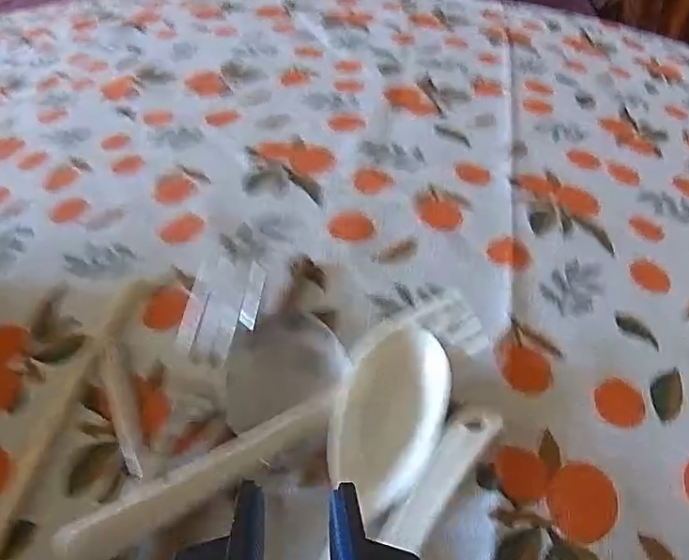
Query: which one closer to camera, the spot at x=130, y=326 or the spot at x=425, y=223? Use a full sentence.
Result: Of the spot at x=130, y=326 and the spot at x=425, y=223, the camera is closer to the spot at x=130, y=326.
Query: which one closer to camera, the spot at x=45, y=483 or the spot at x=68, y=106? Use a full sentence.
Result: Of the spot at x=45, y=483 and the spot at x=68, y=106, the camera is closer to the spot at x=45, y=483.
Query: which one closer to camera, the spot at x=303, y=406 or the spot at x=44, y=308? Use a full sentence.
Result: Of the spot at x=303, y=406 and the spot at x=44, y=308, the camera is closer to the spot at x=303, y=406.
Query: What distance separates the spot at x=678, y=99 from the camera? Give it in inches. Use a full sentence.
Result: The range from the camera to the spot at x=678, y=99 is 15.5 in.
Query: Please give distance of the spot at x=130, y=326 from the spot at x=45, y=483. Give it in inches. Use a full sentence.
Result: Between the spot at x=130, y=326 and the spot at x=45, y=483, the distance is 2.8 in.
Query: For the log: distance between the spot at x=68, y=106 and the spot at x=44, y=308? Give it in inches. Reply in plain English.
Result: Straight-line distance, the spot at x=68, y=106 to the spot at x=44, y=308: 8.4 in.
